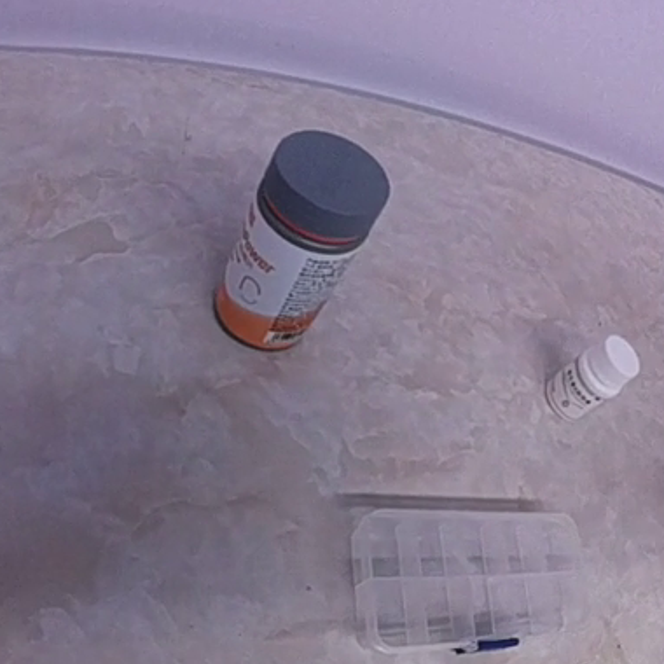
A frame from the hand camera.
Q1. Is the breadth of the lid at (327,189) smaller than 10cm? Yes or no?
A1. yes

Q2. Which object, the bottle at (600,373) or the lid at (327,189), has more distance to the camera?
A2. the bottle

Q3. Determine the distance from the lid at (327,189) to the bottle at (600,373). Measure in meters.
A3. approx. 0.205m

